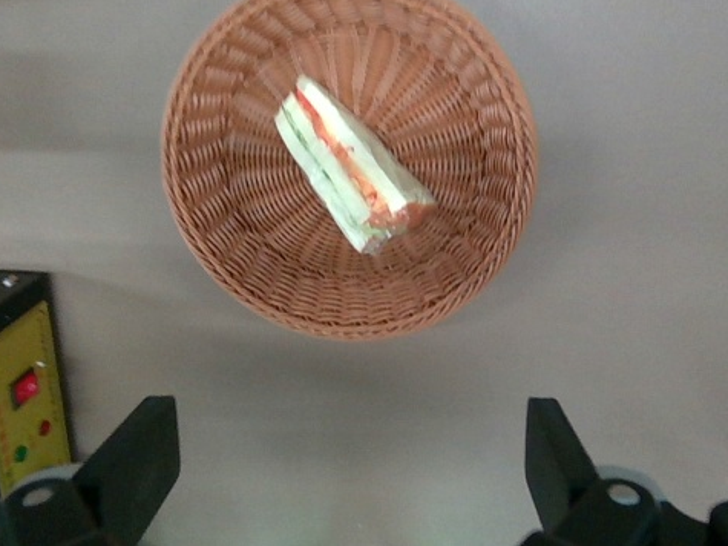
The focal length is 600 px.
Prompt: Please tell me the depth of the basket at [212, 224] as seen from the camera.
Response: approximately 50.1 cm

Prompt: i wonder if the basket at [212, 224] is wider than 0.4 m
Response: no

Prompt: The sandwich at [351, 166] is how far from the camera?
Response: approximately 42.0 cm

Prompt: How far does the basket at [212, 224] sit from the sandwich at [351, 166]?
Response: approximately 15.4 cm

